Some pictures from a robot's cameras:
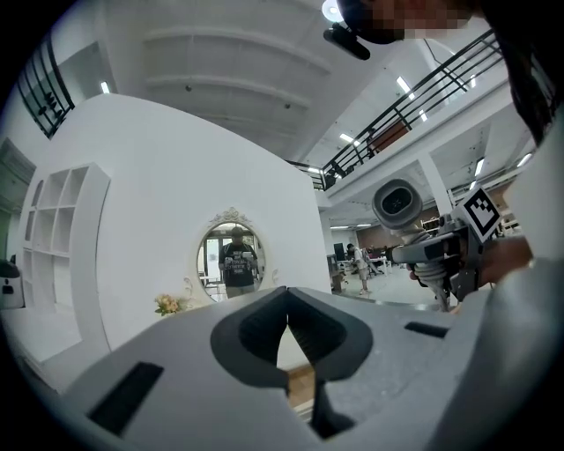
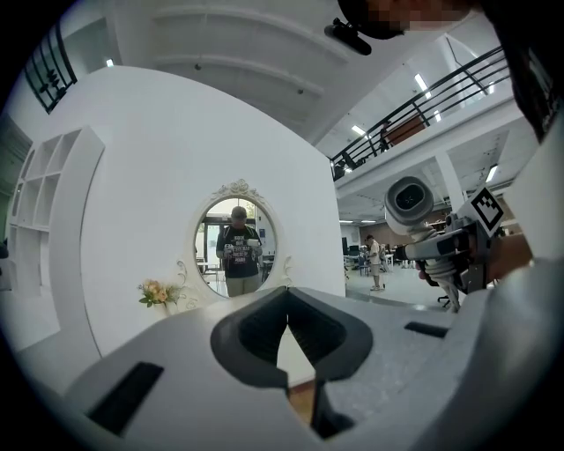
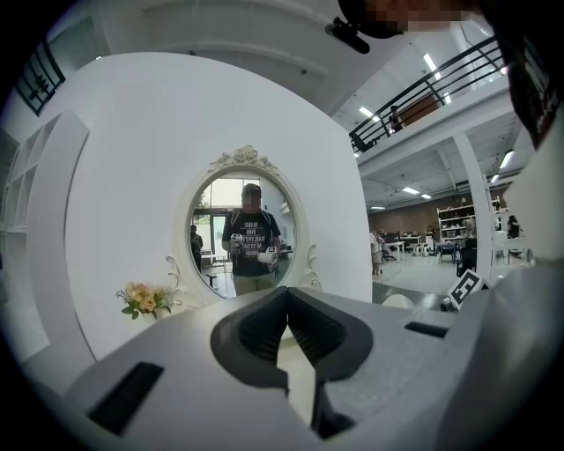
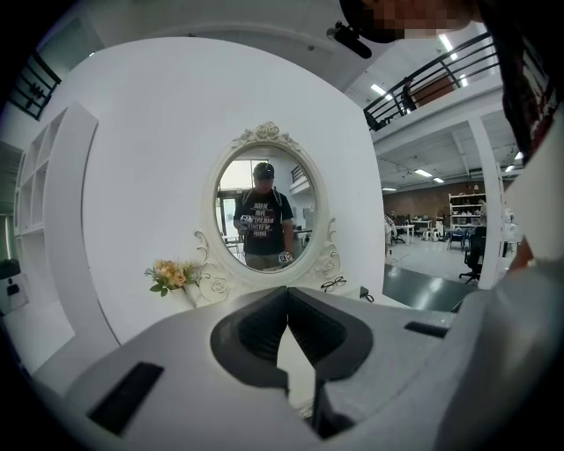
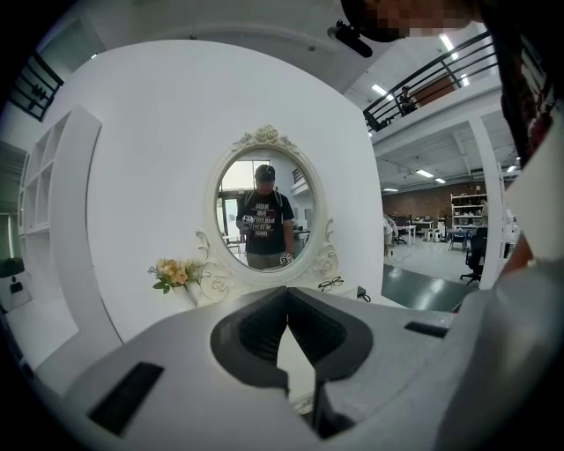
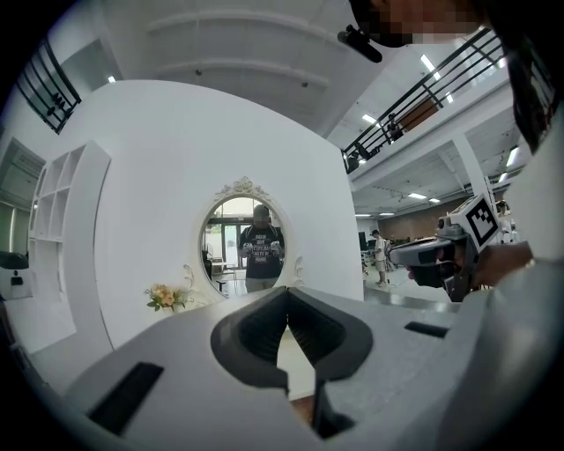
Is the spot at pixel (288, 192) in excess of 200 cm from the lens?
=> no
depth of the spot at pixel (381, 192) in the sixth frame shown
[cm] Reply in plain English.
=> Maybe 345 cm.
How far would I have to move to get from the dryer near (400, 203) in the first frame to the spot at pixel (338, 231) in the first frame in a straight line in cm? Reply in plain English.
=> Somewhere around 559 cm.
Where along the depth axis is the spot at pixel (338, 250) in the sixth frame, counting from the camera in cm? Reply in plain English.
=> Roughly 82 cm from the viewpoint.
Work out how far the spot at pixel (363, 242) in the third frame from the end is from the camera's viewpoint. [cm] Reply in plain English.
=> 72 cm, roughly.
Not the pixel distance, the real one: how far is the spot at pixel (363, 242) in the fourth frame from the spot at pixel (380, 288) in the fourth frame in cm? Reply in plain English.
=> I get 46 cm.
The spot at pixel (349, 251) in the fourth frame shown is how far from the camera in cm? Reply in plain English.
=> The camera is 68 cm from the spot at pixel (349, 251) in the fourth frame shown.
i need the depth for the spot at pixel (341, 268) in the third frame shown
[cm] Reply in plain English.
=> I'd estimate 67 cm.
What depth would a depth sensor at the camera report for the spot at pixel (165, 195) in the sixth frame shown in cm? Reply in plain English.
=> Estimated at 55 cm.
